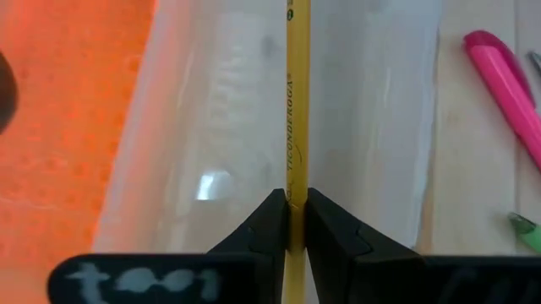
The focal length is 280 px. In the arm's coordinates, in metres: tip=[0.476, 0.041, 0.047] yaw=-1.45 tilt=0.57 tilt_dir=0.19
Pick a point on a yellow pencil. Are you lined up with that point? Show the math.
Yellow pencil: at (295, 119)
Going straight down, the gripper lands at: (294, 206)
Error right in the image ≈ -0.001 m
Error up in the image ≈ 0.025 m
Image right, in the arm's axes = (cos(yaw), sin(yaw)) = (cos(-1.45), sin(-1.45)) = (0.121, -0.993)
Image up, in the arm's axes = (-sin(yaw), cos(yaw)) = (0.993, 0.121)
Move = error right × image right + error up × image up = -0.001 × (0.121, -0.993) + 0.025 × (0.993, 0.121) = (0.025, 0.004) m
Goal = tip + move = (0.476, 0.041) + (0.025, 0.004) = (0.501, 0.045) m
Distance to move = √(0.025² + 0.004²) = 0.025 m
Lined up (within 0.02 m)? 0.025 ≥ 0.02, so no
